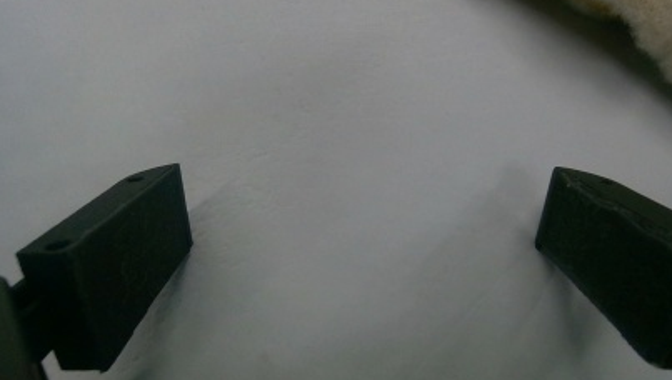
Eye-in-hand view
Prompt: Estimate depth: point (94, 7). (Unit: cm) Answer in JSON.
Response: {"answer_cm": 13.1}

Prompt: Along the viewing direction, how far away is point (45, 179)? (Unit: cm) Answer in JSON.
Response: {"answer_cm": 10.4}

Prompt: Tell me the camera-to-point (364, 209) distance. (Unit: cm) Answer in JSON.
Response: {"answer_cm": 10.1}

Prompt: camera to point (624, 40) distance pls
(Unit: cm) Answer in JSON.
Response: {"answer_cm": 12.8}

